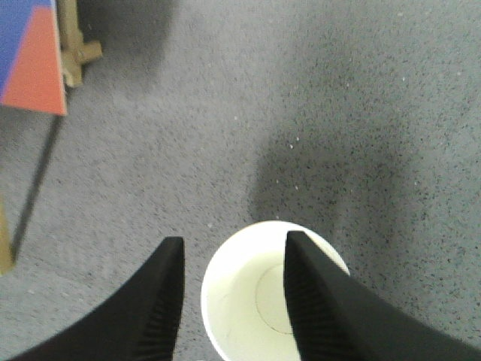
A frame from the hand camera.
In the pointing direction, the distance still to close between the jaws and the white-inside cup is 14.4 centimetres.
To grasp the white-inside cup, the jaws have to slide right.
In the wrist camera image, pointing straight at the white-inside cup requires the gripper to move down.
